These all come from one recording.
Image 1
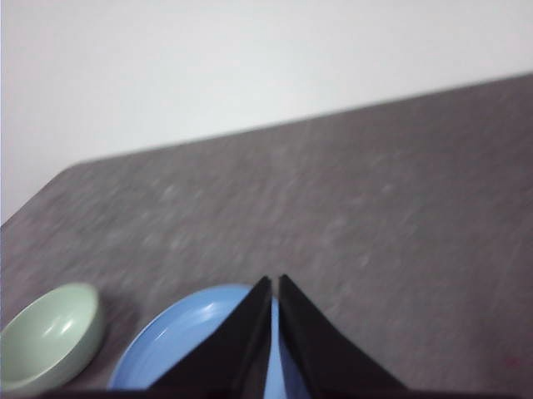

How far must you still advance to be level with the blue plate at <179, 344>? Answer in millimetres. roughly 223 millimeters
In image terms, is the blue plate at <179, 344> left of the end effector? yes
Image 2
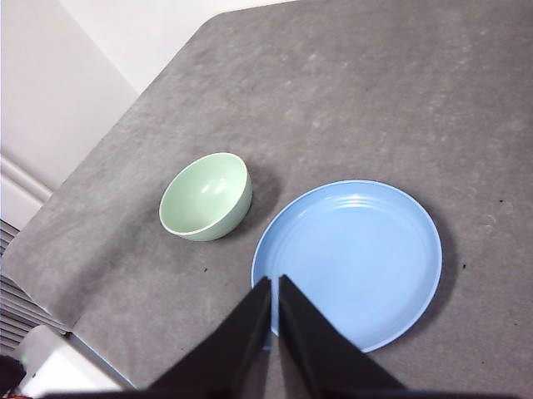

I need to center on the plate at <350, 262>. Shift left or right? right
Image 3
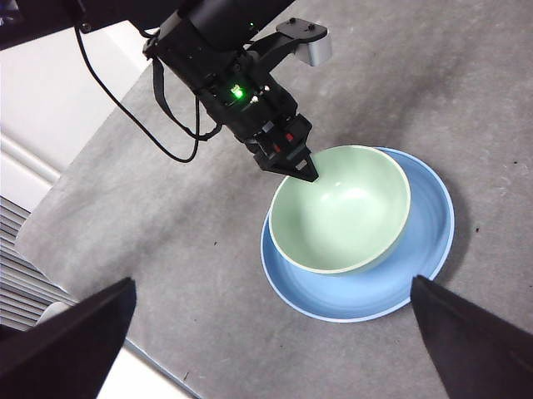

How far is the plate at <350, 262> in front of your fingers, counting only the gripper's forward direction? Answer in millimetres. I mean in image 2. roughly 244 millimeters
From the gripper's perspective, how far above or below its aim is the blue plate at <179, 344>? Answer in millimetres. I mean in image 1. down: 227 millimeters
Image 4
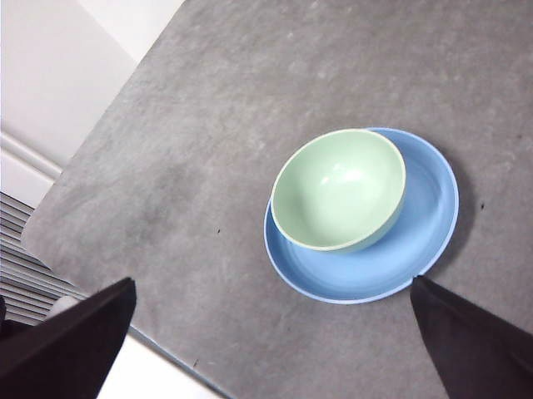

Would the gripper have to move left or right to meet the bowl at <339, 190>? right
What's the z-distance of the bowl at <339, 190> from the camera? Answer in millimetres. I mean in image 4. roughly 419 millimeters
